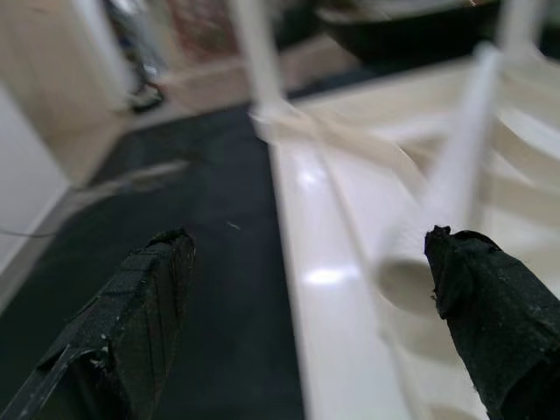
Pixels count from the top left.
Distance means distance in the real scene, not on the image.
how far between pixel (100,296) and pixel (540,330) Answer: 8 cm.
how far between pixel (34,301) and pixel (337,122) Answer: 34 cm.
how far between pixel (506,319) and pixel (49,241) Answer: 42 cm.
